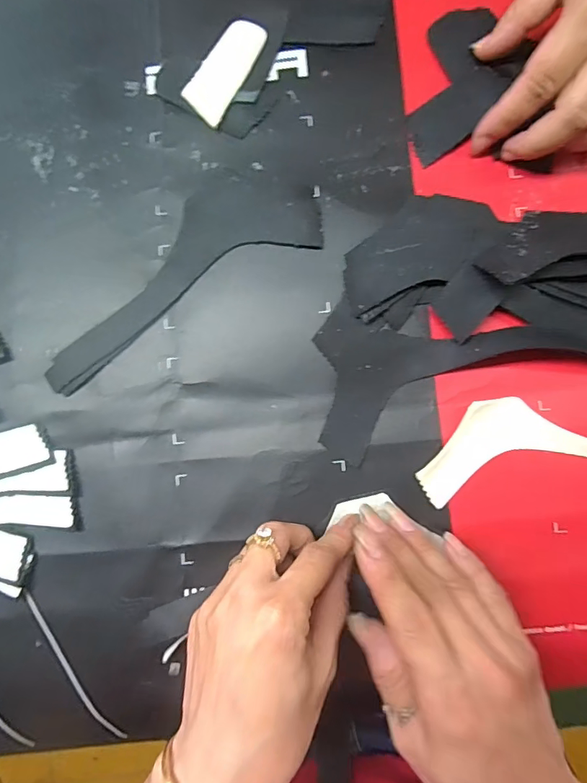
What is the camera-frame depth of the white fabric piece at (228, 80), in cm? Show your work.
Edges: (253, 22), (197, 115)
Real size across the line of sight ≈ 6.7 cm
Size in the image = sqrt((253 - 197)^2 + (115 - 22)^2) = 109 px
Focal length ≈ 450 px
Depth = focal length * real size / size in the image = 450 * 6.7 / 109 = 27.7 cm
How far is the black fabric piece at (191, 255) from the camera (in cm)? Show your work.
Edges: (46, 372), (320, 211)
Real size across the line of sight ≈ 19.4 cm
Size in the image = sqrt((320 - 46)^2 + (372 - 211)^2) = 318 px
Depth = focal length * real size / size in the image = 450 * 19.4 / 318 = 27.5 cm
